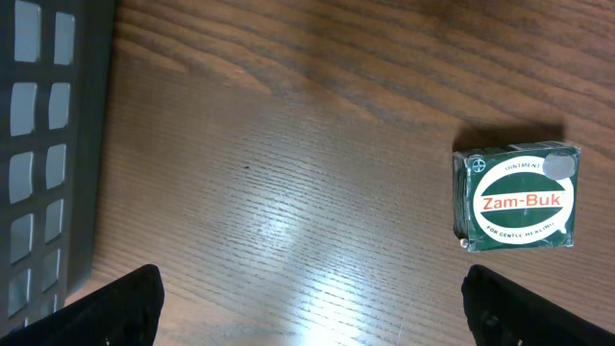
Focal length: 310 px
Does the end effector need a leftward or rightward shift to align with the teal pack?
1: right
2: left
1: right
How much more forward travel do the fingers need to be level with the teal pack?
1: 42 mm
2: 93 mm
2: 93 mm
